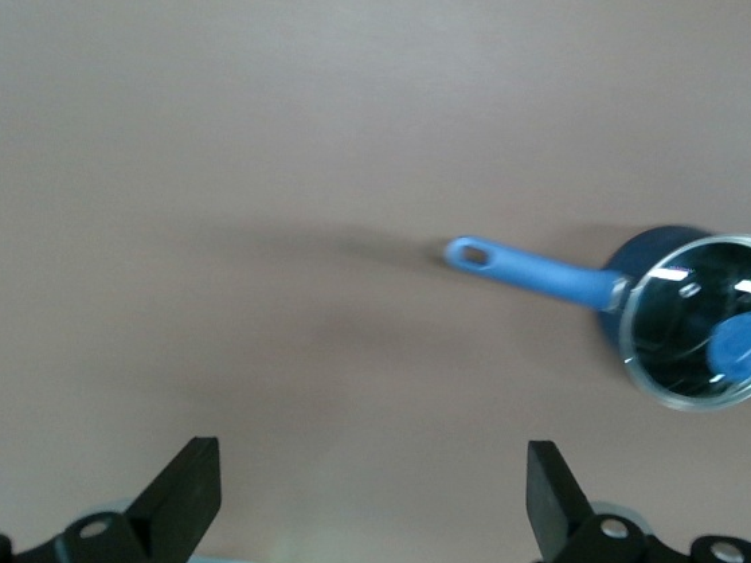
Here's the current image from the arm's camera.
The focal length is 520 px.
Q1. Quick sanity check: is the lid at (714, 317) closer than 0.17m to the end effector tips? Yes or no?
A1. No

